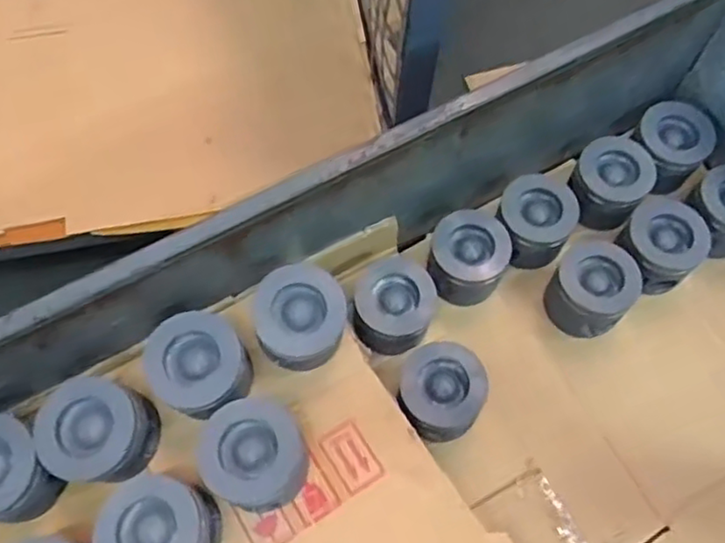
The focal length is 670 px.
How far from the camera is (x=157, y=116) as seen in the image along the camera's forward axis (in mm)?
1247

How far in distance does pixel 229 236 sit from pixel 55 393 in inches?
8.29

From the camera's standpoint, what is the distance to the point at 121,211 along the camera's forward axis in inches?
44.32

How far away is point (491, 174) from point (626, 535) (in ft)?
1.399

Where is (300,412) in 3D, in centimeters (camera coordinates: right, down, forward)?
(-6.2, 14.0, 67.0)

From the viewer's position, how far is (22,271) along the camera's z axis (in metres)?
1.269

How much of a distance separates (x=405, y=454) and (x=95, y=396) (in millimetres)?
291

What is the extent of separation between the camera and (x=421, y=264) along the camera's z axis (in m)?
0.829

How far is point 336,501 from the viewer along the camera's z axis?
0.635 metres

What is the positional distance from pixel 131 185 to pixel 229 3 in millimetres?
482

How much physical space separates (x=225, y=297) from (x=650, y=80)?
1.945ft

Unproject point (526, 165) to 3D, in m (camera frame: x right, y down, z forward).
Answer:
(0.206, -0.133, 0.841)

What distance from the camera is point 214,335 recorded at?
0.620 m

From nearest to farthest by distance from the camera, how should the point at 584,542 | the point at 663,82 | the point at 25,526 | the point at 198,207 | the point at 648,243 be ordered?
the point at 25,526 → the point at 584,542 → the point at 648,243 → the point at 663,82 → the point at 198,207

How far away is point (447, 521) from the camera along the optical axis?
2.035ft

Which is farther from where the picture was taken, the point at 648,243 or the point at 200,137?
the point at 200,137

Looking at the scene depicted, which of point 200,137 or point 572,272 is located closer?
point 572,272

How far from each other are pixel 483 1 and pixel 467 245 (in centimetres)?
121.0

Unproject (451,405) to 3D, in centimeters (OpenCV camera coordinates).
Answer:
(9.3, 14.1, 70.5)

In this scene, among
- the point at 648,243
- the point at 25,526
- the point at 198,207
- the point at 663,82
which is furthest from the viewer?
the point at 198,207

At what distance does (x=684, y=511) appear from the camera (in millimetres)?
720

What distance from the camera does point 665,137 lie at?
0.824m

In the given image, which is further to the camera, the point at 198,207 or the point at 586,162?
the point at 198,207
